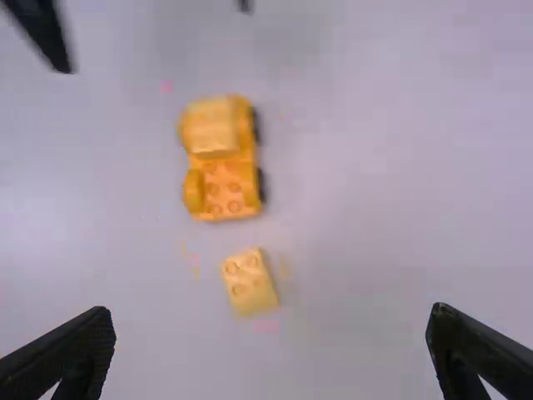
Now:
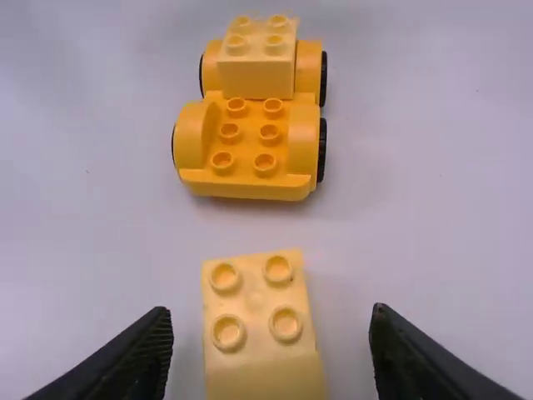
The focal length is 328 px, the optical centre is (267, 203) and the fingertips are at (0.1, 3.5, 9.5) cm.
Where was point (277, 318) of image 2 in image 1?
[255, 280]
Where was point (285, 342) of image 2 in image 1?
[259, 288]
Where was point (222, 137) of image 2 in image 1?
[208, 192]
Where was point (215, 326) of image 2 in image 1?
[232, 287]
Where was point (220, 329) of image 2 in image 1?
[234, 288]
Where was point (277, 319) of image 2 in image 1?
[255, 281]
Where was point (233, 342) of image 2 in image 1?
[239, 291]
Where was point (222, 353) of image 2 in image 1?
[236, 296]
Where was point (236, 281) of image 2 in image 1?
[236, 268]
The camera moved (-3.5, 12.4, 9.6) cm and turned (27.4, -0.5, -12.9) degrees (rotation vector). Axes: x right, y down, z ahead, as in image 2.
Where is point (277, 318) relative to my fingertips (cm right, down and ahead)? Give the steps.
In image 1: (255, 280)
Lens distortion: small
Without the rotation = (255, 280) rotated by (-27.4, 0.5, 12.9) degrees = (212, 476)
Shift in y = 476 - 318 = 158 px
Pixels from centre = 476 - 203 = 273 px
Depth = (focal length * move down - pixels from centre * move ahead) / shift = (328 * 12.4 - 273 * 9.6) / 158 = (4067.2 - 2620.8) / 158 = 1446.4 / 158 = 9.2 cm
Right of the camera = (x - centre x) * depth / focal length = (277 - 267) * 9.2 / 328 = 0.3 cm
Down from the camera = (y - centre y) * depth / focal length = (318 - 203) * 9.2 / 328 = 3.2 cm
Offset = (right, down, depth) - fingertips = (0.3, 3.2, 9.2) - (0.1, 3.5, 9.5) = (0.2, -0.3, -0.3) cm
Would the fingertips close on that exact spot? yes
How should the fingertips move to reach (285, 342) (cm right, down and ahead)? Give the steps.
In image 1: (259, 288)
Lens distortion: small
Without the rotation = (259, 288) rotated by (-27.4, 0.5, 12.9) degrees = (214, 490)
Shift in y = 490 - 342 = 148 px
Pixels from centre = 490 - 203 = 287 px
Depth = (focal length * move down - pixels from centre * move ahead) / shift = (328 * 12.4 - 287 * 9.6) / 148 = (4067.2 - 2755.2) / 148 = 1312 / 148 = 8.9 cm
Right of the camera = (x - centre x) * depth / focal length = (285 - 267) * 8.9 / 328 = 0.5 cm
Down from the camera = (y - centre y) * depth / focal length = (342 - 203) * 8.9 / 328 = 3.8 cm
Offset = (right, down, depth) - fingertips = (0.5, 3.8, 8.9) - (0.1, 3.5, 9.5) = (0.4, 0.3, -0.6) cm
Would the fingertips close on that exact spot? yes
